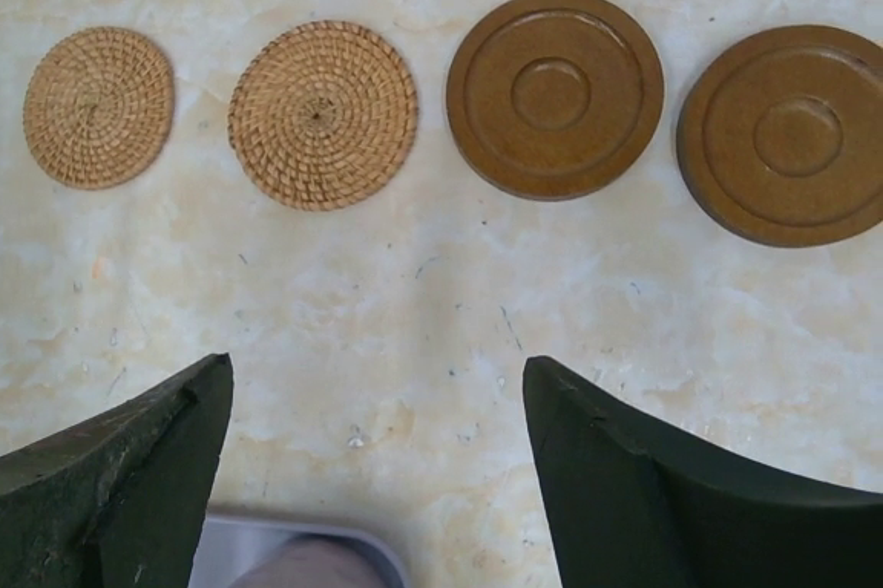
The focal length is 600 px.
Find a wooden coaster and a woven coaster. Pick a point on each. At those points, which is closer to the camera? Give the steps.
Wooden coaster: pixel (779, 140), depth ≈ 29.4 cm
Woven coaster: pixel (322, 109), depth ≈ 33.2 cm
Compare the depths: 29.4 < 33.2
Closer: wooden coaster
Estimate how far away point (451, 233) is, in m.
0.321
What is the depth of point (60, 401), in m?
0.351
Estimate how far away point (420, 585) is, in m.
0.312
